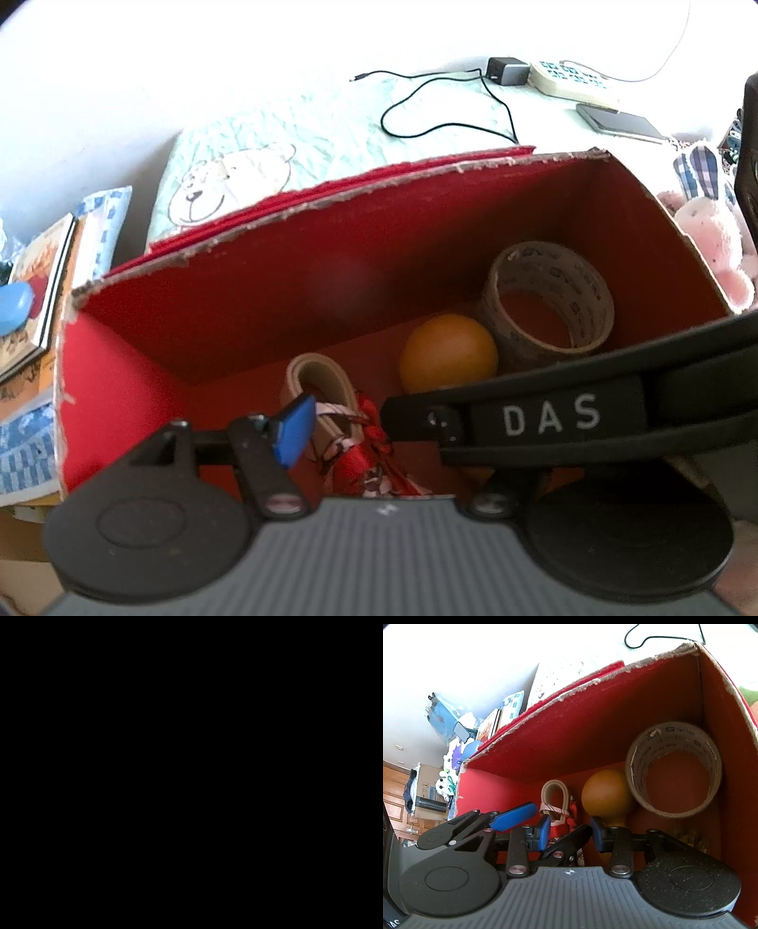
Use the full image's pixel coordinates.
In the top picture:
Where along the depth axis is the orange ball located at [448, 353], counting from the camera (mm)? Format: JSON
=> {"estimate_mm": 182}
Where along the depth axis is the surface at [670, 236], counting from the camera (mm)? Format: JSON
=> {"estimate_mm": 135}
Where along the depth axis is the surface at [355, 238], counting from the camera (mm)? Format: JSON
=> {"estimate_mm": 159}
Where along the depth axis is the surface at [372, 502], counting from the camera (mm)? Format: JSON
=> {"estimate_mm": 61}
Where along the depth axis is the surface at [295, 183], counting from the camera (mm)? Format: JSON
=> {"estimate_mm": 332}
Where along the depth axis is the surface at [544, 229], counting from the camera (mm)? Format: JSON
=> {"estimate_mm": 206}
